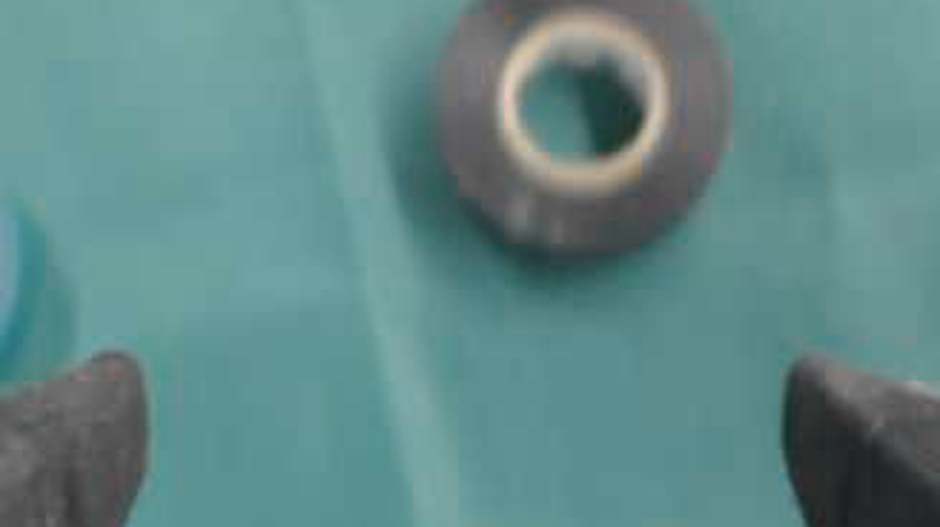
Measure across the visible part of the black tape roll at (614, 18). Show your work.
Physical size ≈ 6.5 cm
Edges: (439, 107), (729, 107)
Size in pixels = 729 - 439 = 290 px
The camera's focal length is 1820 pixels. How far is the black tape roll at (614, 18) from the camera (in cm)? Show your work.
Depth = focal length · physical size / size in pixels = 1820 · 6.5 / 290 = 40.8 cm
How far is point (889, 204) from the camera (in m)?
0.424
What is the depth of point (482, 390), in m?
0.419
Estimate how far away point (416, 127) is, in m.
0.429
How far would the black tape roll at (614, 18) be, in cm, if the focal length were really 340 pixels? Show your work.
Depth = focal length · physical size / size in pixels = 340 · 6.5 / 290 = 7.6 cm
